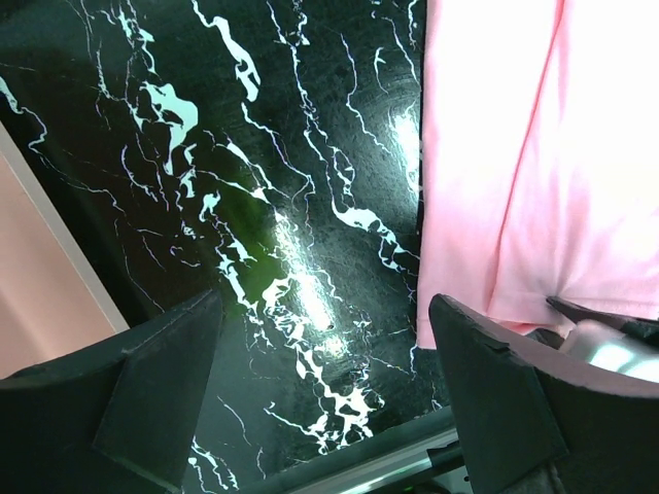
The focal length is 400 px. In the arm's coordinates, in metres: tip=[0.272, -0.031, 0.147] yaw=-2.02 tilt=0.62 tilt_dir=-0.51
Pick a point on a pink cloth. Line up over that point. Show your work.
Pink cloth: at (541, 90)
Where the gripper would land: (319, 230)
Error right in the picture ~ 0.144 m
Error up in the picture ~ 0.095 m
Picture right, in the arm's axes = (cos(yaw), sin(yaw)) = (cos(-2.02), sin(-2.02)) = (-0.434, -0.901)
Picture up, in the arm's axes = (-sin(yaw), cos(yaw)) = (0.901, -0.434)
Move = error right * picture right + error up * picture up = 0.144 * (-0.434, -0.901) + 0.095 * (0.901, -0.434) = (0.023, -0.171) m
Goal = tip + move = (0.272, -0.031) + (0.023, -0.171) = (0.295, -0.202) m
Distance to move = sqrt(0.023**2 + (-0.171)**2) = 0.173 m
Lined up to begin with (within 0.02 m)? 0.173 >= 0.02, so no
